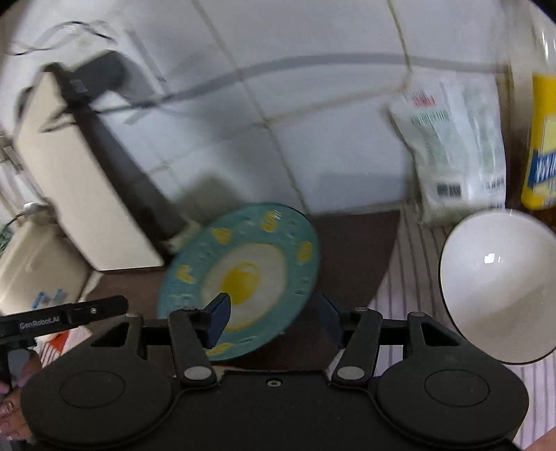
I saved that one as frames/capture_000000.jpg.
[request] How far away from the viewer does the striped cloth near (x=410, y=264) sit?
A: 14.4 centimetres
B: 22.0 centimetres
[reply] B
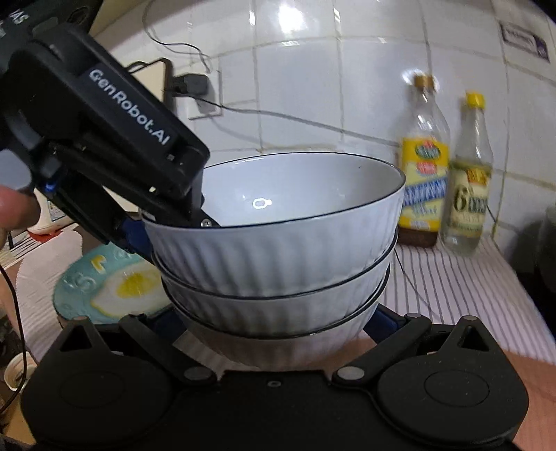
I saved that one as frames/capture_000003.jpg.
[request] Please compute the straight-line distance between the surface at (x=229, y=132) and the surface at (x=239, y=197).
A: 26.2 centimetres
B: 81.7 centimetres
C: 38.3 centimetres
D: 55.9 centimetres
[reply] C
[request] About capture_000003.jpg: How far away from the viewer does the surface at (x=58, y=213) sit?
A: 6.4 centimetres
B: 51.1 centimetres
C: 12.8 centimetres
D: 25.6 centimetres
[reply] B
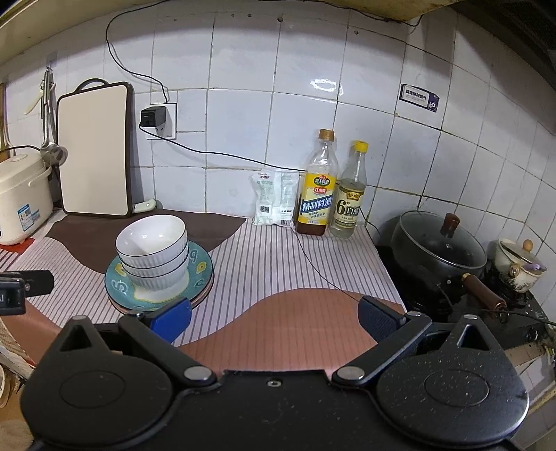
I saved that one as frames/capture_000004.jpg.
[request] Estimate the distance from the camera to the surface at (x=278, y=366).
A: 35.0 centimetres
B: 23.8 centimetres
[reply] A
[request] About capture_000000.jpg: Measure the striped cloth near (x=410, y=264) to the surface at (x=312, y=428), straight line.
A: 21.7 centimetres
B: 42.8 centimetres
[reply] A
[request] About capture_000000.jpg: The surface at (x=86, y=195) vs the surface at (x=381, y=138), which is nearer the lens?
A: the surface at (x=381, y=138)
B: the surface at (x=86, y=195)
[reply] A
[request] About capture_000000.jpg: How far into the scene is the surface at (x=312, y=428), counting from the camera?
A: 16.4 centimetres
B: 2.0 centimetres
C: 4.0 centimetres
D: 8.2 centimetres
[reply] C
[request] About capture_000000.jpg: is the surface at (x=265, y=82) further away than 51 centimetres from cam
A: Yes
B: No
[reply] B
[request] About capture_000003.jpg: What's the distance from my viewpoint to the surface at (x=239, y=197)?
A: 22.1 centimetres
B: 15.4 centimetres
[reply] B
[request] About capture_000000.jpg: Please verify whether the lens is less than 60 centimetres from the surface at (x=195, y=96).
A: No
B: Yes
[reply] B
